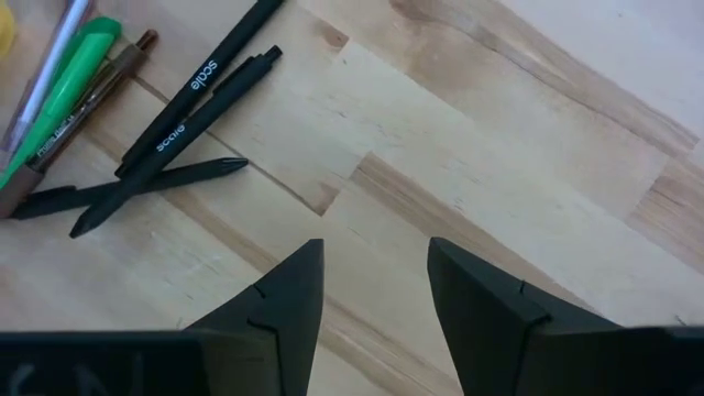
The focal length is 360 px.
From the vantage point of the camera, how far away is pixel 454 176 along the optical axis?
0.620ft

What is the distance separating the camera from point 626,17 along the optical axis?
0.599 feet

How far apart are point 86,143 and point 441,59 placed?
0.206 metres

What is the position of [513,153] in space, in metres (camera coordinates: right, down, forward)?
(0.085, -0.023, 0.187)

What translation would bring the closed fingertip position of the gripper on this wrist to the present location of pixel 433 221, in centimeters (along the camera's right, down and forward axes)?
(3.3, -0.6, 8.0)

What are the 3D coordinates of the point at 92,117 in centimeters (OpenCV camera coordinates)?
(-14.8, -4.6, 20.4)

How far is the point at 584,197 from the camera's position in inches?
7.22

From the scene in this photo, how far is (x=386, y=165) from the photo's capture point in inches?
7.55

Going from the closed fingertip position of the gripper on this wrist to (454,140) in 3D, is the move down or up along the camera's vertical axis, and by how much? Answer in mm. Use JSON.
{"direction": "up", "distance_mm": 49}

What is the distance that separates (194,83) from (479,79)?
15.1cm

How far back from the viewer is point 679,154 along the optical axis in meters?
0.180

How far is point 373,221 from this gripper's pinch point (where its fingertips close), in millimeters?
83

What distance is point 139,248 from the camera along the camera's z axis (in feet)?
0.663

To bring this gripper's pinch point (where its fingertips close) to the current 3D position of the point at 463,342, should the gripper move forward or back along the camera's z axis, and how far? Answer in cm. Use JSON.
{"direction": "back", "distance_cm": 2.5}

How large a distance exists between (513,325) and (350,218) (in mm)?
133

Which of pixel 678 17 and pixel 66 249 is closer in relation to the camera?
pixel 678 17

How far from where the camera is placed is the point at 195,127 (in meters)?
0.188

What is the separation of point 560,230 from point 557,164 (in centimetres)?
3.4

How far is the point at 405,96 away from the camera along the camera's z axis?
0.628 ft

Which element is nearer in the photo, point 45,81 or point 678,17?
point 678,17

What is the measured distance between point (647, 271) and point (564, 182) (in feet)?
0.199

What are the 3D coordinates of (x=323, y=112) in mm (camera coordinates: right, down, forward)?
(-14, -46, 195)

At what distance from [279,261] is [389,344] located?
7.4 cm

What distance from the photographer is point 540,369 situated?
5.6 cm
